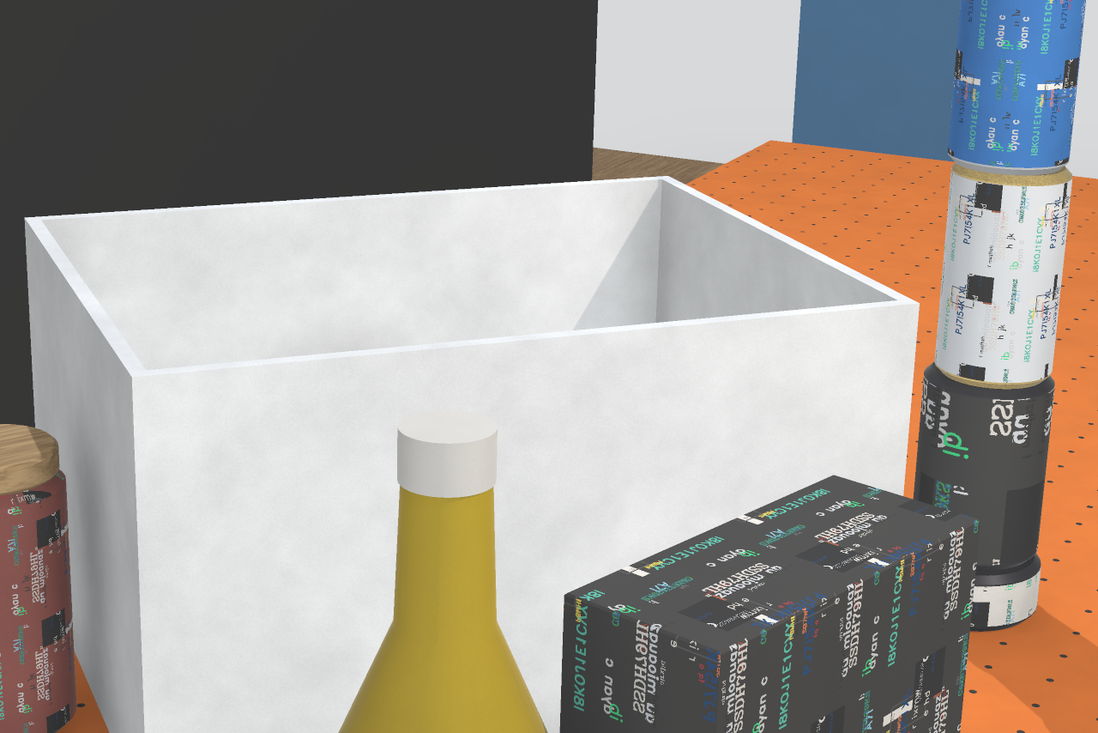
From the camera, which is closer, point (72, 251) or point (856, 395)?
point (856, 395)

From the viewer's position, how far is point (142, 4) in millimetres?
1751

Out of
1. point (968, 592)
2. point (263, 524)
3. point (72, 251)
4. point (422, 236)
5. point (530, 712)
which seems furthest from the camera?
point (422, 236)

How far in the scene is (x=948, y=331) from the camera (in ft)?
3.891

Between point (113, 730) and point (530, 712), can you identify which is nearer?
point (530, 712)

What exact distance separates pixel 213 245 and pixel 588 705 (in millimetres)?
607

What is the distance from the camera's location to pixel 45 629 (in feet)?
3.414

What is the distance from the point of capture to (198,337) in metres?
1.239

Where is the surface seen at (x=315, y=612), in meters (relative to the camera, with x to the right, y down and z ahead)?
(-0.110, 0.116, 0.992)

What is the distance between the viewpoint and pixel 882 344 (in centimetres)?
106.8

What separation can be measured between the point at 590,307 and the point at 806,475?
0.292 meters

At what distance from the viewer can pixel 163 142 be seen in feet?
5.932

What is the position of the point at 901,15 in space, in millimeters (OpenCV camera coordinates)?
(504, -502, 3019)

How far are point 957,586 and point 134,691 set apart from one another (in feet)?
1.395

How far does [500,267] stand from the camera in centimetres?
129.9

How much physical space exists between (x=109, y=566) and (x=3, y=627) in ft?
0.198

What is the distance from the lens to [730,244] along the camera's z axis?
124.3 centimetres

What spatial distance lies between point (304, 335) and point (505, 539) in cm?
29.3

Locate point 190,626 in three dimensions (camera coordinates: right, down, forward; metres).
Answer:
(-0.165, 0.119, 0.969)

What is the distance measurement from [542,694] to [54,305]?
0.330 meters

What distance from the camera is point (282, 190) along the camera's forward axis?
6.548 ft

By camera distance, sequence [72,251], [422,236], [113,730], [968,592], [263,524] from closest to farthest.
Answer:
1. [968,592]
2. [263,524]
3. [113,730]
4. [72,251]
5. [422,236]

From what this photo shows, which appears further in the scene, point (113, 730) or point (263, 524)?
point (113, 730)
